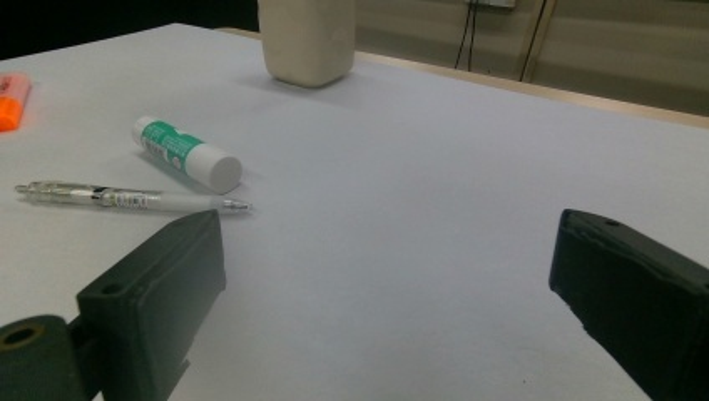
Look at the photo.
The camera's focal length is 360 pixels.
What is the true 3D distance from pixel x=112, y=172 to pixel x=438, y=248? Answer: 8.9 in
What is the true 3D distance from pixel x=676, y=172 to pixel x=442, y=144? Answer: 6.6 in
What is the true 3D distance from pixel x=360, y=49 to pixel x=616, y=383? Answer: 63.9 in
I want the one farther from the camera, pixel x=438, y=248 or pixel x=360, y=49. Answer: pixel x=360, y=49
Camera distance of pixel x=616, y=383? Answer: 5.5 in
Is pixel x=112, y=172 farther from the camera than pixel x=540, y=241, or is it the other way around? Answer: pixel x=112, y=172
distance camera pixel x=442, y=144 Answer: 11.4 in
